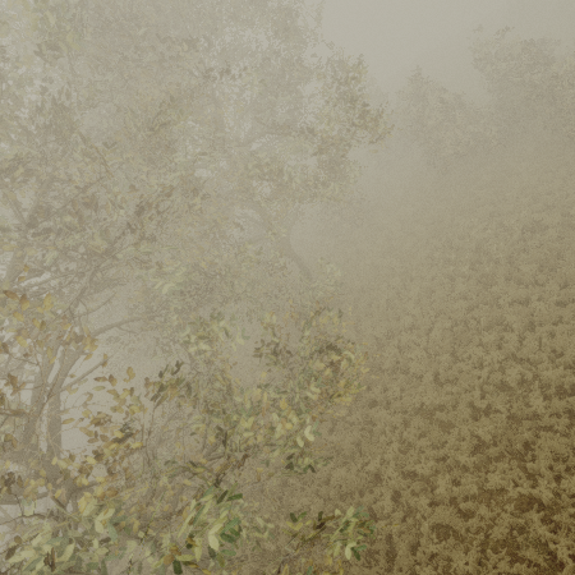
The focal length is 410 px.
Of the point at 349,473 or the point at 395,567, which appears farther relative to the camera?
the point at 349,473

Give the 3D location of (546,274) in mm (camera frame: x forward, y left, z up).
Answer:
(14243, -9597, 498)

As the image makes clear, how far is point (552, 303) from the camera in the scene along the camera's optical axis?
12.8 meters

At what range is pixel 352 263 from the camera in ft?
68.2

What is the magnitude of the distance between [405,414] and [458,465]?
7.96 ft

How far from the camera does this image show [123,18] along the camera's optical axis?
431 inches

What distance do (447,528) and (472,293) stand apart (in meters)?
8.39

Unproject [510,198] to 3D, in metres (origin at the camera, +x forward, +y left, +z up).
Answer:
(18.14, -10.44, 4.14)

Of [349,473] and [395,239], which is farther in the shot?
[395,239]

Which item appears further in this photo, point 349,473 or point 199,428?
point 349,473

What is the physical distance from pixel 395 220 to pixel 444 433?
12.7 meters

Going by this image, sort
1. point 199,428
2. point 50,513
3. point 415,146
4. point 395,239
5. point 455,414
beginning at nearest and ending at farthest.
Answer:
point 50,513 < point 199,428 < point 455,414 < point 395,239 < point 415,146

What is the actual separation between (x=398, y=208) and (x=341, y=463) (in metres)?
15.3

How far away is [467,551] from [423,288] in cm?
988

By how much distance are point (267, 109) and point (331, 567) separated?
15.8 meters

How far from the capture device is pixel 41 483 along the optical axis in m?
4.87

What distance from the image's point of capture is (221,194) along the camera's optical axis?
15.9 meters

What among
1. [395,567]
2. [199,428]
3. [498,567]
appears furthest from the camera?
[395,567]

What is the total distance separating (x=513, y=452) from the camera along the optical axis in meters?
10.5

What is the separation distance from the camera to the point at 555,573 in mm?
8242

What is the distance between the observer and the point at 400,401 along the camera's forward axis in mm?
12959

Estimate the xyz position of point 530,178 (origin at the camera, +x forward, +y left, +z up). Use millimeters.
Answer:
(18400, -11615, 5195)

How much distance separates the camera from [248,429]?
26.9 ft
